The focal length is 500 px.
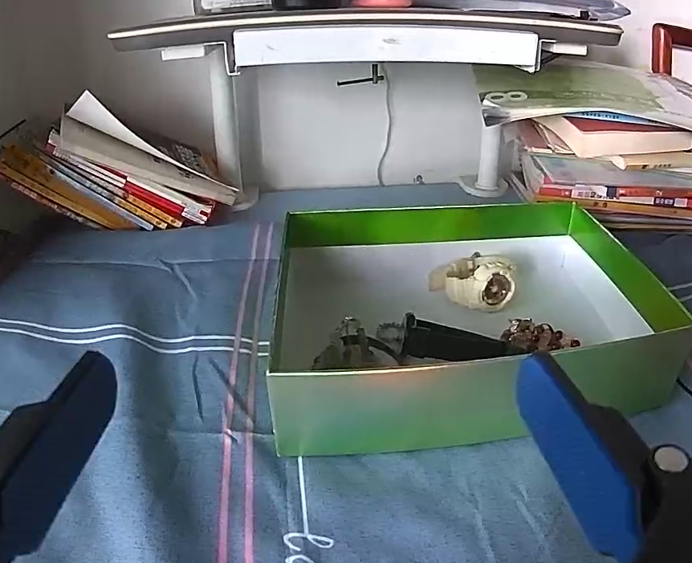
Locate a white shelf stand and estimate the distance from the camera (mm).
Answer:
(362, 33), 337 mm

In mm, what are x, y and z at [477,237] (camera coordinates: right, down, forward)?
(122, -39, 445)

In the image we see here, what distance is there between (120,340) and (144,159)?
23.0 cm

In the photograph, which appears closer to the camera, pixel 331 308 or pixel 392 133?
pixel 331 308

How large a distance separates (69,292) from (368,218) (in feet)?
0.995

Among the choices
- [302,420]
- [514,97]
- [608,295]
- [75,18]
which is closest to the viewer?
[302,420]

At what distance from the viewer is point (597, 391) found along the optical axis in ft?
0.919

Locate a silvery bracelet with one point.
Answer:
[347,337]

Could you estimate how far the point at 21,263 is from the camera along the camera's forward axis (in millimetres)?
488

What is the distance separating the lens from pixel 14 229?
54.0cm

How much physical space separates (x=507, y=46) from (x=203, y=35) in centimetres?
24.4

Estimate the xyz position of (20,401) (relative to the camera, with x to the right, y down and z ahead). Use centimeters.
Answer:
(-24.6, 10.2, 31.3)

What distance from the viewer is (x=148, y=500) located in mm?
255

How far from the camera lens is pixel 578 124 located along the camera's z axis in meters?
0.439

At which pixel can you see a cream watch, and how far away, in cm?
(478,283), 39.8 cm

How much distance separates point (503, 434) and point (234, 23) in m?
0.349

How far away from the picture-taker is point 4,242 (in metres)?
0.496

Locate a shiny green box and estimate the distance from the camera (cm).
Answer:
(475, 411), 27.8 cm

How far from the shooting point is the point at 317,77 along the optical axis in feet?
2.043

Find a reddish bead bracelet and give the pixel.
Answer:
(543,337)

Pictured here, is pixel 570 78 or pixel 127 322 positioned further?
pixel 570 78

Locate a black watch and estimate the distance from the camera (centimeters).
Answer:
(447, 341), 34.9 centimeters

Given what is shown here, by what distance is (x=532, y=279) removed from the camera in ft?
1.486
